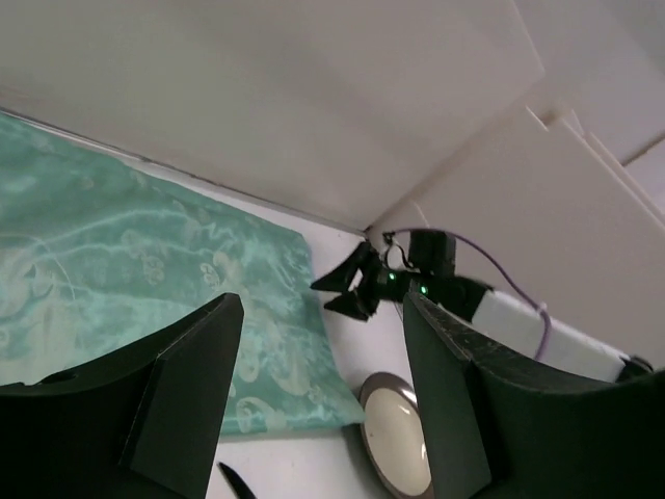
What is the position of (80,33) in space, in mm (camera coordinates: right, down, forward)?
(-300, -260, 472)

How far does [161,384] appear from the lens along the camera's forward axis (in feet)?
0.274

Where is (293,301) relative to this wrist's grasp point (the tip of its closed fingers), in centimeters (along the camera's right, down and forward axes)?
(-6.7, 6.4, 55.5)

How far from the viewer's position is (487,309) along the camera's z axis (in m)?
0.567

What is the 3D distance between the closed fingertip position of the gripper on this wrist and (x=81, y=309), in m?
0.397

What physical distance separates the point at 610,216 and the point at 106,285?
860mm

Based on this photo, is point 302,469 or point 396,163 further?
point 396,163

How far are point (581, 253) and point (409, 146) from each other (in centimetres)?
40.3

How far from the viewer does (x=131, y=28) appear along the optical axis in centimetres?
48.7

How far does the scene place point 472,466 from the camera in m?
0.077

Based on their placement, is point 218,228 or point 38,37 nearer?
point 38,37

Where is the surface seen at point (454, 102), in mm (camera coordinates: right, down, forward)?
(231, -297, 786)

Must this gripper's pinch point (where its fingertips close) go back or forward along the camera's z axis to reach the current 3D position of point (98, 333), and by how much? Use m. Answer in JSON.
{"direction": "forward", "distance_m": 0.287}

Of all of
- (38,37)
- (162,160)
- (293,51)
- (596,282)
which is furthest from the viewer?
(596,282)

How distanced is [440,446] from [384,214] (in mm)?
949

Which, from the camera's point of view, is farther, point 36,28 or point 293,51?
point 293,51

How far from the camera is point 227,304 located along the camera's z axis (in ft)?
0.436

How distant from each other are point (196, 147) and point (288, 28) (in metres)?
0.236

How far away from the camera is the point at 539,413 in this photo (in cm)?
5.2

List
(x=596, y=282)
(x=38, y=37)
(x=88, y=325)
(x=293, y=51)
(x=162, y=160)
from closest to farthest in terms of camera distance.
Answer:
(x=88, y=325), (x=38, y=37), (x=293, y=51), (x=162, y=160), (x=596, y=282)

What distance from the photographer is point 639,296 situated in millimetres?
724

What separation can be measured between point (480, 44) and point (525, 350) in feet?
1.682

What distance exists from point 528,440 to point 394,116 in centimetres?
76.6

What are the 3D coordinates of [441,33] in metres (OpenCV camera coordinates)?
(0.170, -0.356, 0.647)

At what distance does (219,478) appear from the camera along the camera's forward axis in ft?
1.476

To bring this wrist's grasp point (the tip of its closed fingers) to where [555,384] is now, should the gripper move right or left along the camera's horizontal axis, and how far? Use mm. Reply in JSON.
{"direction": "right", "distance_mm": 41}

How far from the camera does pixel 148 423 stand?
77 millimetres
